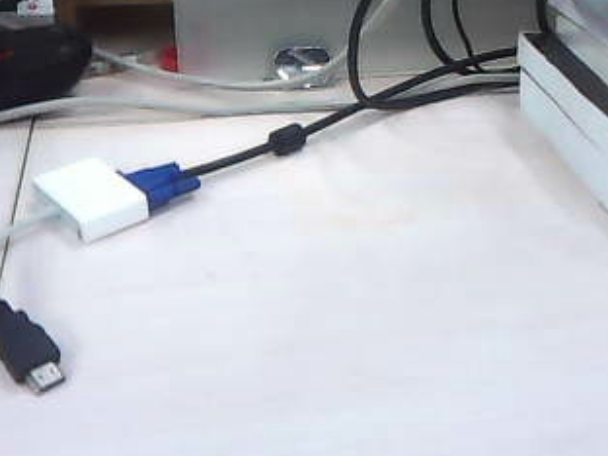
does the spot at 490,45 sit closer to the lens than the spot at 478,359 does
A. No
B. Yes
Answer: A
does the spot at 129,0 sit closer to the lens than the spot at 94,258 does
A. No
B. Yes
Answer: A
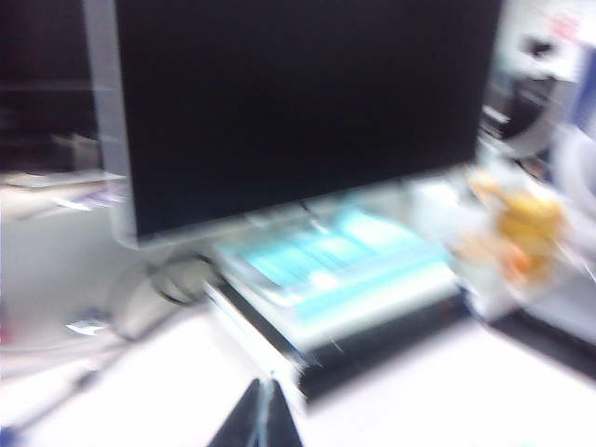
does the spot at 25,104 sit closer to the lens than the spot at 268,62 does
A. Yes
B. No
Answer: B
does the spot at 542,344 sit closer to the lens than the spot at 171,217 does
A. Yes
B. No
Answer: B
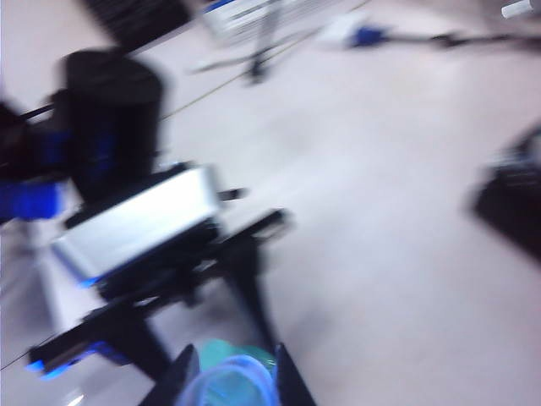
does the spot at 232,84 sit closer to the lens than the spot at 248,165 does
A. No
B. Yes
Answer: A
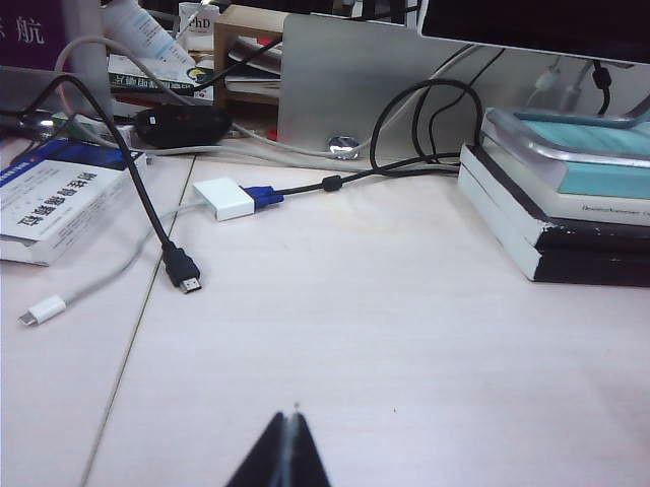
does the spot at 211,78 sit closer to the lens than the spot at 336,331 does
A. Yes
B. No
Answer: B
